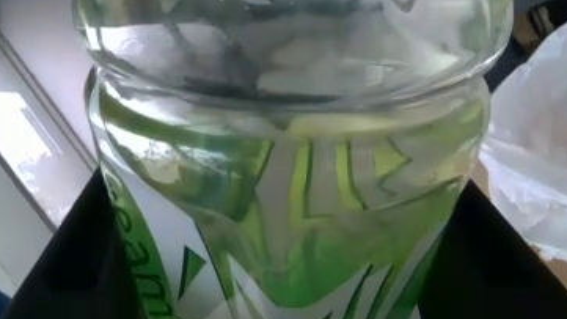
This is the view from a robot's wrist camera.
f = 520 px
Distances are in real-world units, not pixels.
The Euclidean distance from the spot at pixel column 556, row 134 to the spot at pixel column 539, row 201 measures 13 centimetres.
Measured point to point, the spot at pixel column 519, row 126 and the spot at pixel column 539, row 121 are 4 centimetres apart.
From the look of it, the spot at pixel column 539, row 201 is 49 centimetres from the camera.
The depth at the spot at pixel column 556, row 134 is 58 centimetres.
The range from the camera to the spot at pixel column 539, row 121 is 58 centimetres.
